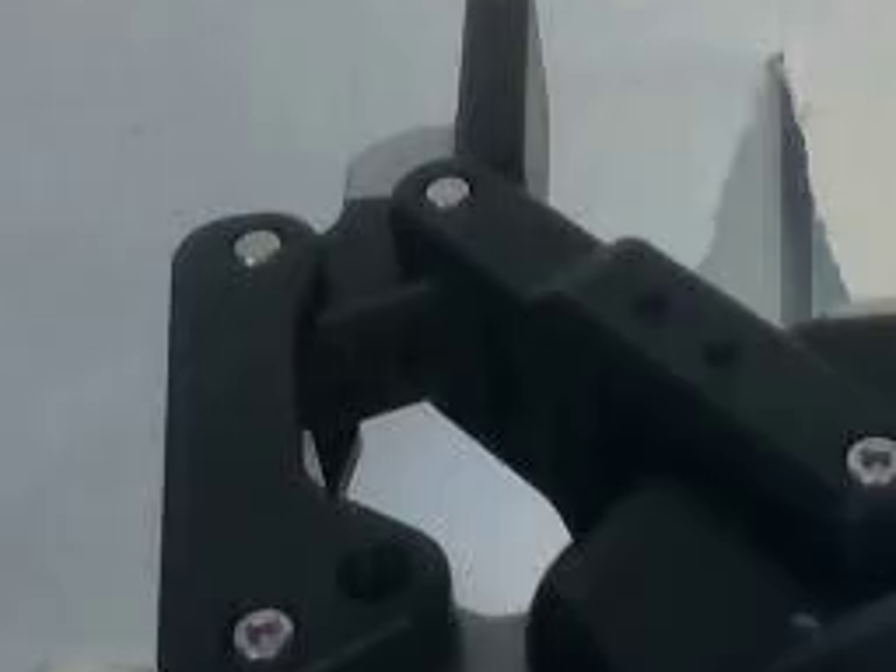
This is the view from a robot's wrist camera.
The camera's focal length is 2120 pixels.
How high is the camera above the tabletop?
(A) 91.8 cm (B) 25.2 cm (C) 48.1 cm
C
